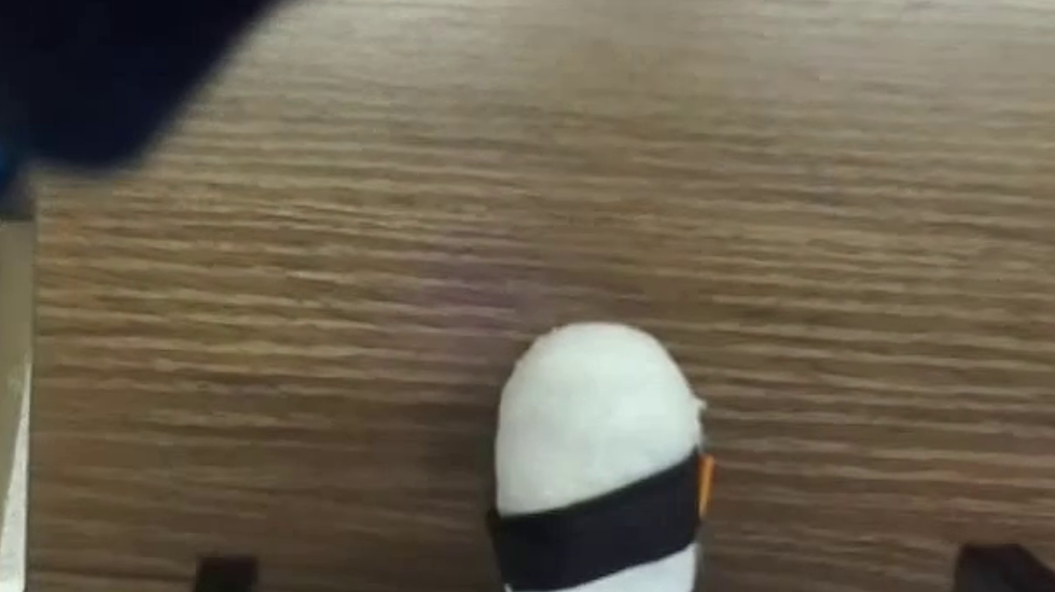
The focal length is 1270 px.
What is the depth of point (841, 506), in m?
0.227
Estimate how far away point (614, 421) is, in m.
0.195
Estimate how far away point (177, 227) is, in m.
0.221
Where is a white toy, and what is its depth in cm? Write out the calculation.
Pixel: (600, 457)
Edge pixels: (494, 488), (708, 499)
Size in the image = sqrt((708 - 494)^2 + (499 - 488)^2) = 214 px
True size ≈ 3.4 cm
Distance from the camera = focal length * true size / size in the image = 1270 * 3.4 / 214 = 20.2 cm
